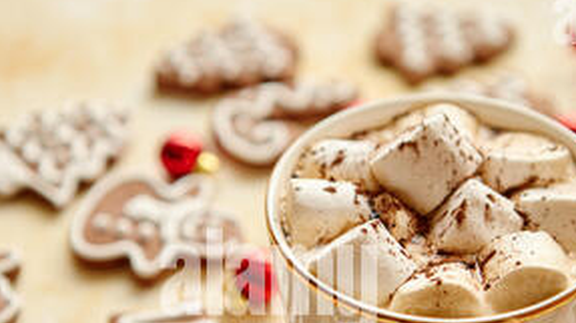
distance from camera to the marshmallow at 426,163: 38.9 centimetres
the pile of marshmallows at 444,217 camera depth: 39.0 centimetres
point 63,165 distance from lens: 50.9 centimetres
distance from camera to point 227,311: 46.8 centimetres
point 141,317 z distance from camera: 46.0 centimetres
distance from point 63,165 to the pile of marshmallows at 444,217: 16.5 centimetres
